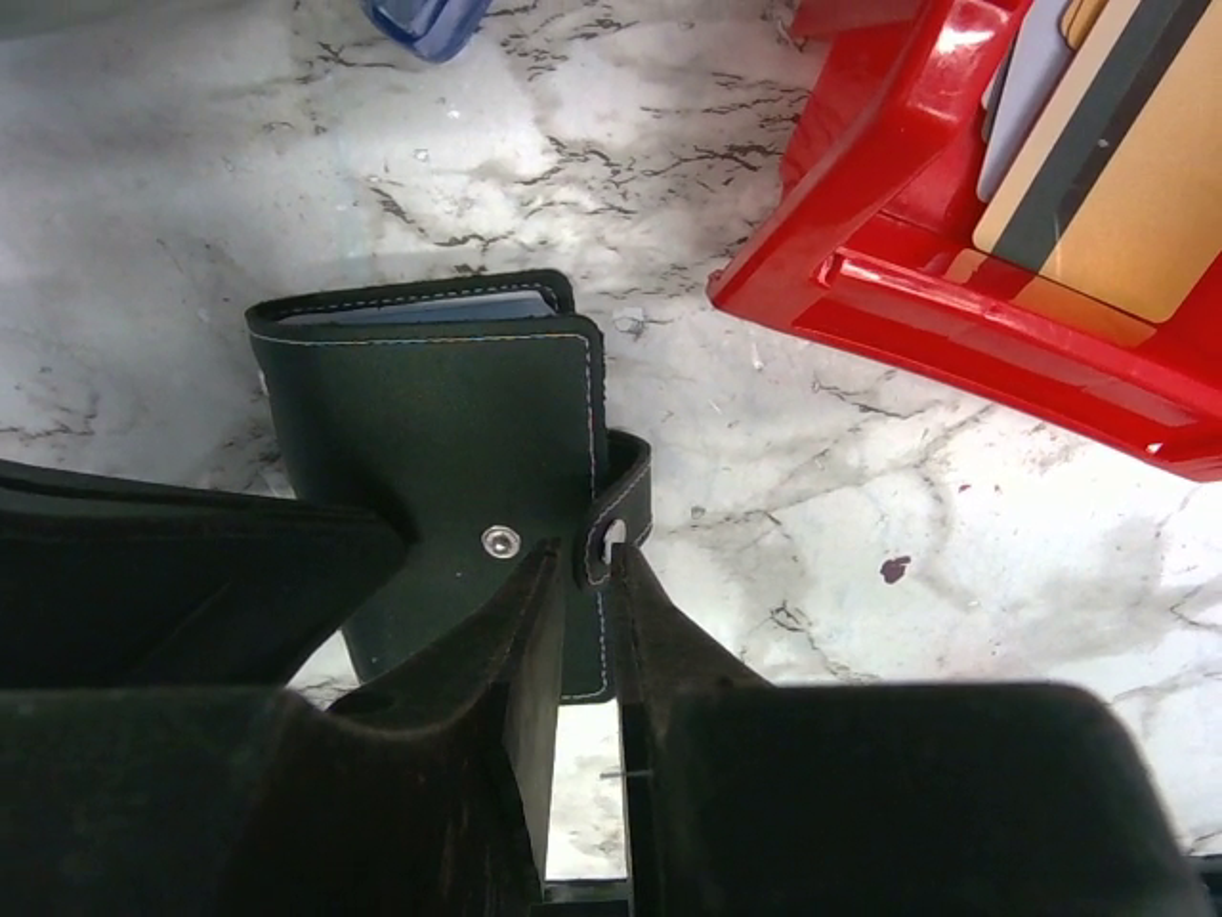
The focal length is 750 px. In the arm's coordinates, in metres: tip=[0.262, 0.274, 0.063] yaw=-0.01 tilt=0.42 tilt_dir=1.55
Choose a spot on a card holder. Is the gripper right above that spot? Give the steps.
Card holder: pixel (461, 428)
Going straight down, the gripper lands at: (588, 550)
Gap right in the image ≈ -0.027 m
Gap up in the image ≈ 0.021 m
Image right, in the arm's axes = (cos(yaw), sin(yaw)) = (cos(-0.01), sin(-0.01)) = (1.000, -0.010)
Image up, in the arm's axes = (-sin(yaw), cos(yaw)) = (0.010, 1.000)
Move = gap right × image right + gap up × image up = -0.027 × (1.000, -0.010) + 0.021 × (0.010, 1.000) = (-0.027, 0.021) m
Goal = tip + move = (0.262, 0.274) + (-0.027, 0.021) = (0.235, 0.295) m
Length of the move = √((-0.027)² + 0.021²) = 0.034 m
Lined up (within 0.02 m)? 0.034 ≥ 0.02, so no
